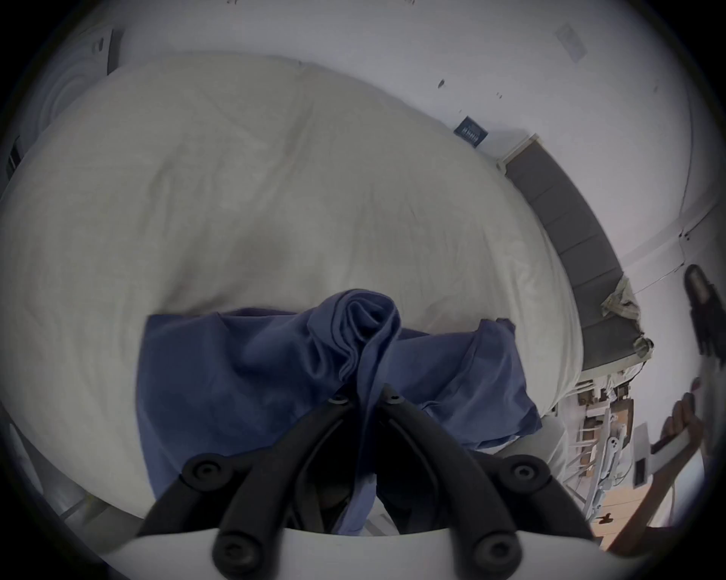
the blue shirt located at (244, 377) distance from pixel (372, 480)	10.6 centimeters.
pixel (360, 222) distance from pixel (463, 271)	18.4 centimeters.
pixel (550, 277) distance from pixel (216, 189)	89.8 centimeters.
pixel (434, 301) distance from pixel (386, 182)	19.4 centimeters.
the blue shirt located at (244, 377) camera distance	12.8 centimeters.
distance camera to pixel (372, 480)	8.3 centimeters.
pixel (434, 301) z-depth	26.5 centimeters.
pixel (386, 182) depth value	30.6 centimeters.
